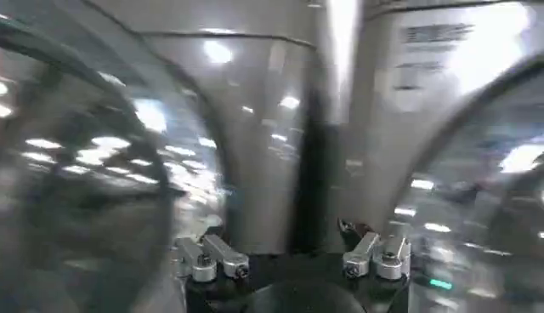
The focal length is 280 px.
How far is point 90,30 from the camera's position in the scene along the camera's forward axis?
17.3 centimetres

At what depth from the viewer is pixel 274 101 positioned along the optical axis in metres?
0.217

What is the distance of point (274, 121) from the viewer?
0.713ft

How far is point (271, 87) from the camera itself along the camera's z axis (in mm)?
217
